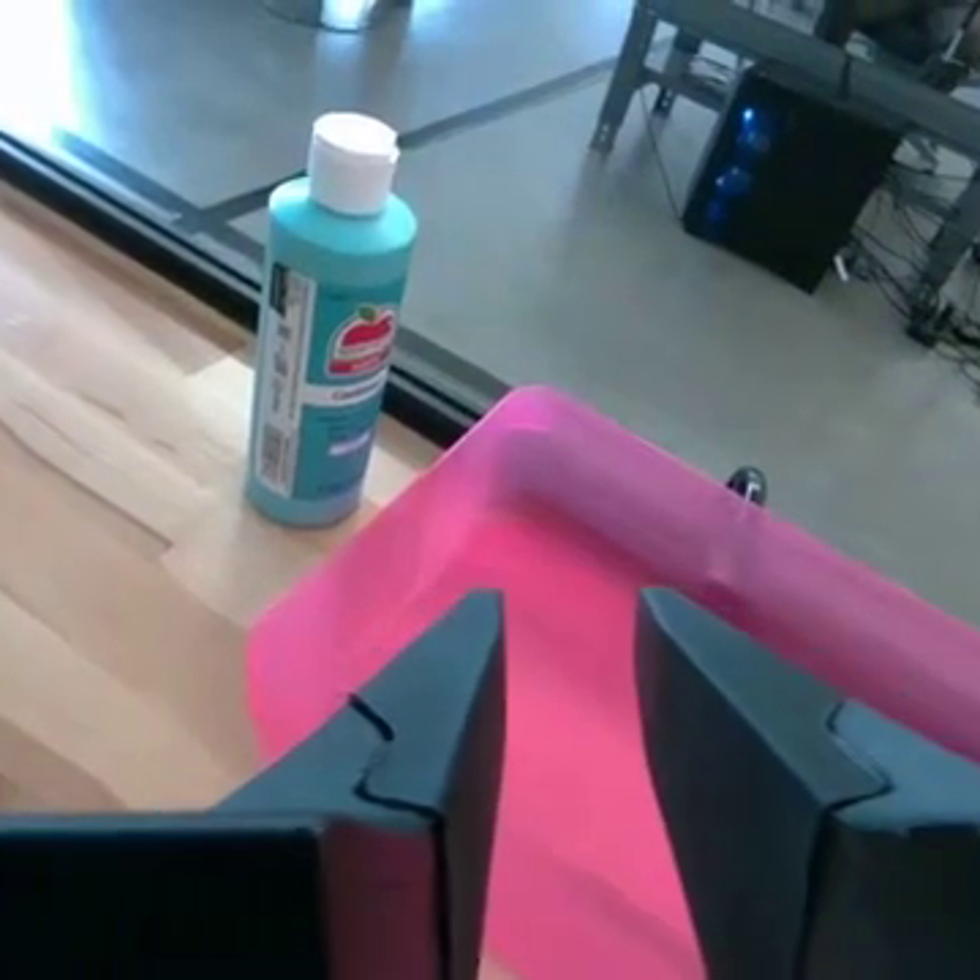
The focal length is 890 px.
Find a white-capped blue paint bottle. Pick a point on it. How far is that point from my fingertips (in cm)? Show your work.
Where the fingertips would meet: pixel (589, 631), depth ≈ 10.9 cm
White-capped blue paint bottle: pixel (341, 230), depth ≈ 28.6 cm
Forward = object depth - fingertip depth = 28.6 - 10.9 = 17.7 cm
Right of the fingertips ≈ -6.3 cm
Down from the fingertips ≈ -9.9 cm
Straight-line distance = √(forward² + right² + down²) = √(17.7² + (-6.3)² + (-9.9)²) = 21.2 cm
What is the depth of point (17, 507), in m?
0.34
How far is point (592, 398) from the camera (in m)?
1.97
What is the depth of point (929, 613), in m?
0.34
